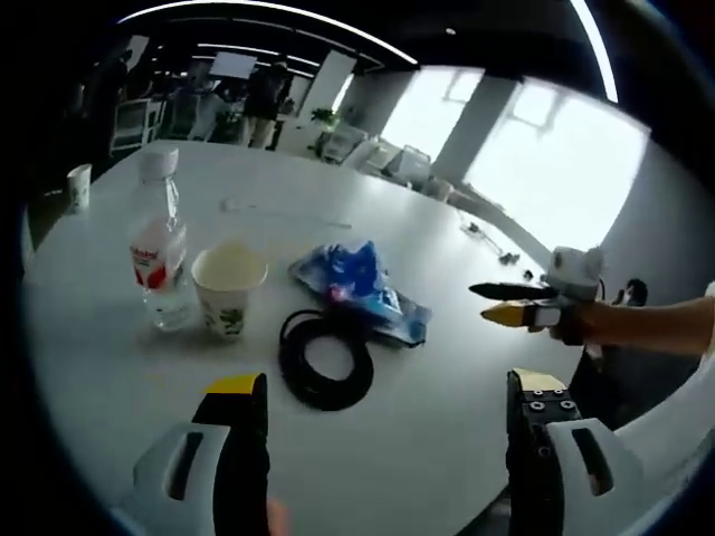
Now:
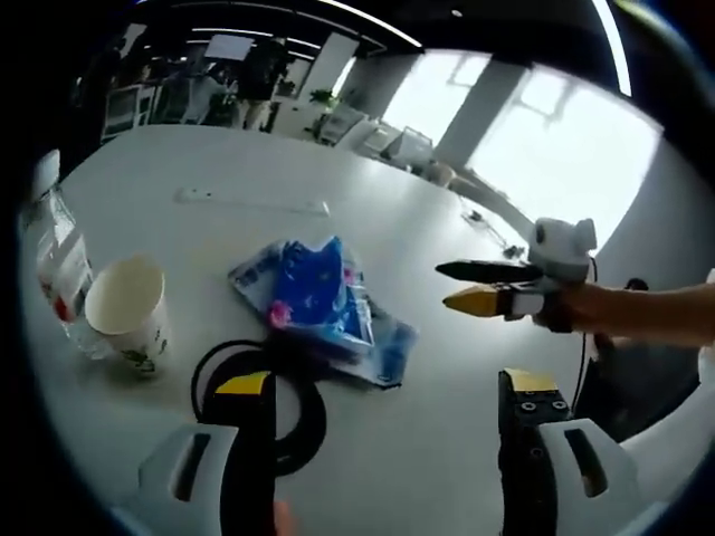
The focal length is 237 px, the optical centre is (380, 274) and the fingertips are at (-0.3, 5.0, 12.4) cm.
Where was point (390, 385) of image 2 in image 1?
[416, 343]
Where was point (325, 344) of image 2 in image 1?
[370, 314]
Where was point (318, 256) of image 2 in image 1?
[356, 255]
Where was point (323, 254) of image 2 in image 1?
[359, 254]
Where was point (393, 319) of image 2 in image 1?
[413, 303]
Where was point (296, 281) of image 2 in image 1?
[343, 273]
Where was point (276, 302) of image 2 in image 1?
[332, 284]
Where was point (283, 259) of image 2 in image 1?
[329, 258]
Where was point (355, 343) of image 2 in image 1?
[392, 312]
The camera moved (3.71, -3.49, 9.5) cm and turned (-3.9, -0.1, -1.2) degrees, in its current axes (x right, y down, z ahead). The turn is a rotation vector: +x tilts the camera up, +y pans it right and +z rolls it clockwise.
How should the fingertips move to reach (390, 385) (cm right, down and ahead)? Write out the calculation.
Same point in image 1: (416, 343)
Lens distortion: too large to triangulate
Depth ≈ 20.6 cm
Right of the camera ≈ 1.0 cm
Down from the camera ≈ 10.4 cm
Offset = (right, down, depth) − fingertips = (1.0, 10.4, 20.6) − (-0.3, 5.0, 12.4) = (1.3, 5.4, 8.2) cm
Would the fingertips close on that exact spot? no
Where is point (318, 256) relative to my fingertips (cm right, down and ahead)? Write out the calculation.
Same point in image 1: (356, 255)
Lens distortion: small
With the camera's turn undone = (356, 255) rotated by (3.9, 0.1, 1.2) degrees = (357, 238)
Disparity in x = 357 − 318 = 39 px
Pixels from centre = 357 − 380 = -23 px
Depth = (focal length × move right − pixels from centre × move ahead) ÷ disparity = (237 × 3.71 − (-23) × 9.5) ÷ 39 = (879.27 − (-218.5)) ÷ 39 = 1097.77 ÷ 39 = 28.1 cm
Right of the camera ≈ -7.5 cm
Down from the camera ≈ -2.3 cm
Offset = (right, down, depth) − fingertips = (-7.5, -2.3, 28.1) − (-0.3, 5.0, 12.4) = (-7.2, -7.3, 15.7) cm
Would the fingertips close on that exact spot? no
